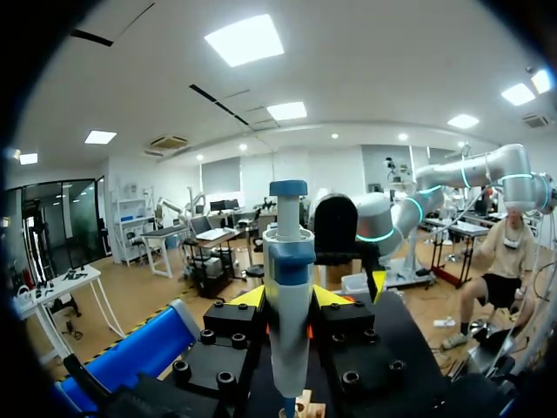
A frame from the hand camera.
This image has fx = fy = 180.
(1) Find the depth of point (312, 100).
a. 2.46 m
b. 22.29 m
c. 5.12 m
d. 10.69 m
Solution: a
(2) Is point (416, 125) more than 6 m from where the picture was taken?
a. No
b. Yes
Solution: a
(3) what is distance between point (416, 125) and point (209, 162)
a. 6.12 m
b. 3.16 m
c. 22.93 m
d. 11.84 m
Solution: a
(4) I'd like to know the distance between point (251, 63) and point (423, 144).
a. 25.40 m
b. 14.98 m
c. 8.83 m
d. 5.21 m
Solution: d
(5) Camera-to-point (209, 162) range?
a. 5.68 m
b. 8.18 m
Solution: a
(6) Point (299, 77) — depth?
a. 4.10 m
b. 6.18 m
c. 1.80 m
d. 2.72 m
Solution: c
